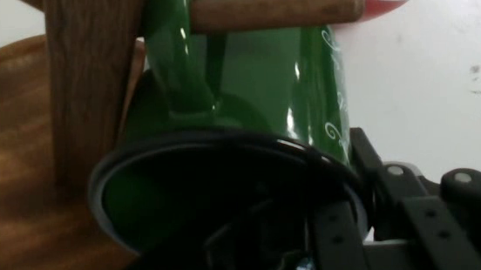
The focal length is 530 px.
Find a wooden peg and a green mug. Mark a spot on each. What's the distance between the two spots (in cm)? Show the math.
Wooden peg: at (274, 10), depth ≈ 14.4 cm
Green mug: at (260, 89), depth ≈ 15.2 cm
Gap across the image ≈ 2.2 cm
Depth gap = 15.2 - 14.4 = 0.8 cm
Straight-line distance = √(gap across the image² + depth gap²) = √(2.2² + 0.8²) = 2.3 cm
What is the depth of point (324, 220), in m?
0.12
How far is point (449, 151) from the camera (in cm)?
34.2
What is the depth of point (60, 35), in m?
0.15
